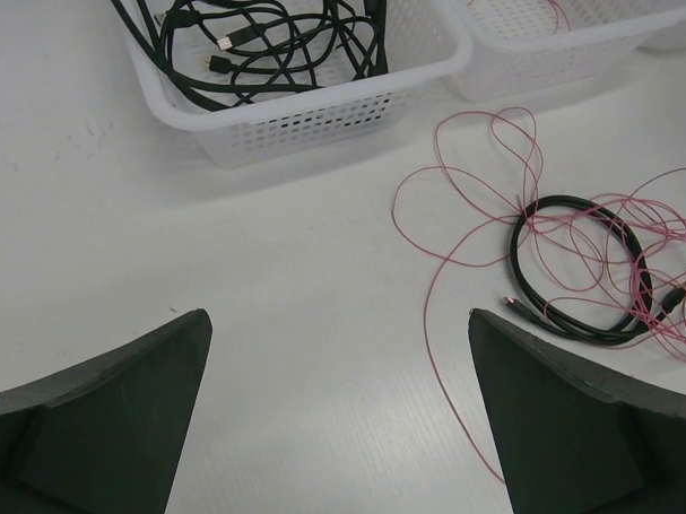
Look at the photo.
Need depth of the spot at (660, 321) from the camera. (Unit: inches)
It's 14.7 in away.
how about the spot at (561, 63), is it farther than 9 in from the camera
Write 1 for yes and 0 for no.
1
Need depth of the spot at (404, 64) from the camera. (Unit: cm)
45.2 cm.
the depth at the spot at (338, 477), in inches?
Looks like 12.0 in.
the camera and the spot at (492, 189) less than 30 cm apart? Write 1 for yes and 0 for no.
0
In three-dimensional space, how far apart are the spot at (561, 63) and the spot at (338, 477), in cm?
The distance is about 41.8 cm.
